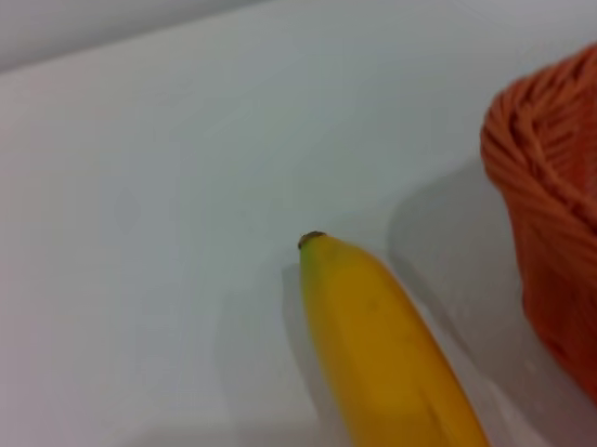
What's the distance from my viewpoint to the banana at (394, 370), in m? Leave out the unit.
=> 0.204
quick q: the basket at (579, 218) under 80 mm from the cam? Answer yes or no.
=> No.
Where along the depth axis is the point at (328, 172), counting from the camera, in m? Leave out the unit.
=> 0.321
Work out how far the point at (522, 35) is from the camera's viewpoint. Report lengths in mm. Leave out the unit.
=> 384
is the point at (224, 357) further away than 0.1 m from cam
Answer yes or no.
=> Yes.
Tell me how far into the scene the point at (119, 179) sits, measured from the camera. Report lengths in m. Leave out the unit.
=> 0.318
